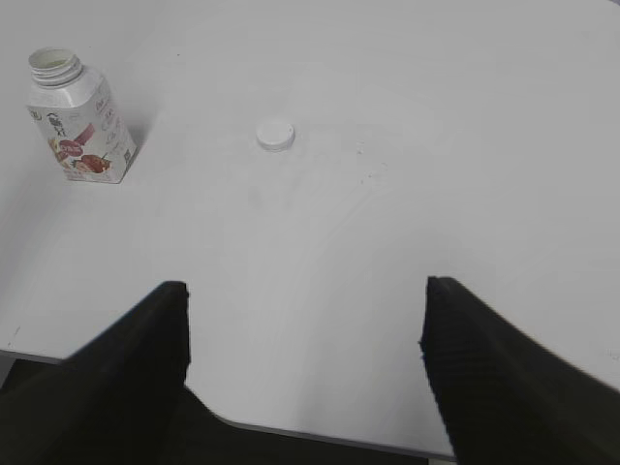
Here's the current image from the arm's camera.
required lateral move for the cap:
left
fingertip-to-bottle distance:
35.8 centimetres
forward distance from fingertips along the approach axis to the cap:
38.0 centimetres
